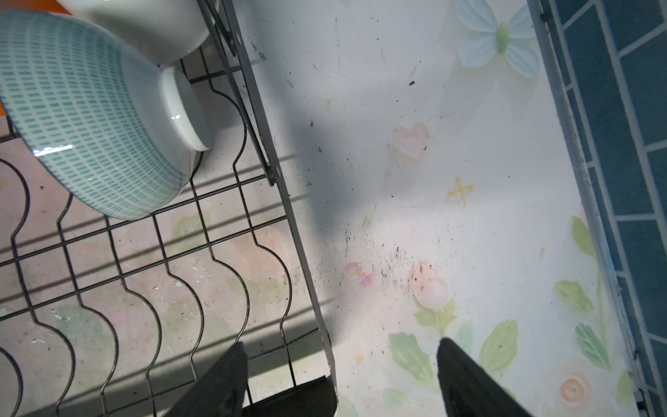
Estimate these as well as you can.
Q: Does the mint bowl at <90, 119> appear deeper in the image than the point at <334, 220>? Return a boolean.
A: False
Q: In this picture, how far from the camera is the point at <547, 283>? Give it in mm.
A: It's about 226 millimetres away.
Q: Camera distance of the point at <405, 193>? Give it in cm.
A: Its depth is about 23 centimetres.
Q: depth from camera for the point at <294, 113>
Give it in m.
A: Maybe 0.23 metres.
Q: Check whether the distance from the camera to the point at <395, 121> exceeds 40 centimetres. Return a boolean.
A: False
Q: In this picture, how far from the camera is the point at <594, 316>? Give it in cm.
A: Somewhere near 22 centimetres.
